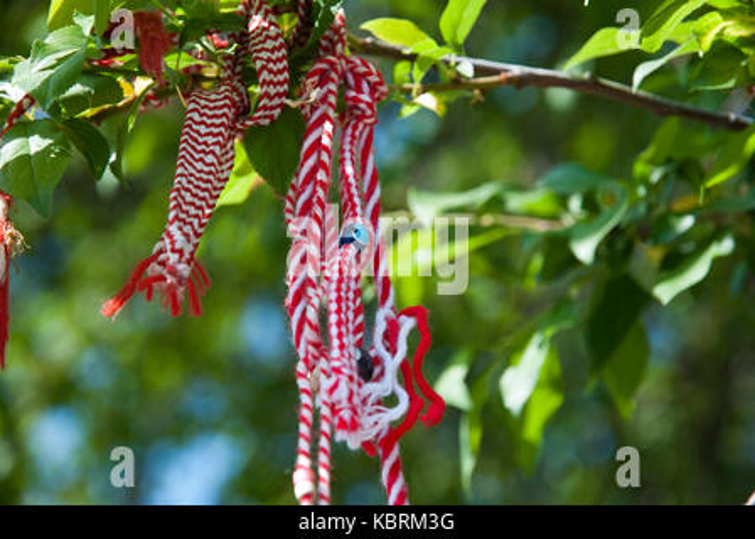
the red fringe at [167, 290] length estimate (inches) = 1.4
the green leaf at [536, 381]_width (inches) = 1.1
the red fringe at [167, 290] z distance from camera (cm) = 50.1
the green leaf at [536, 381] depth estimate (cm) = 70.1
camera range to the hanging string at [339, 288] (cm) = 48.7
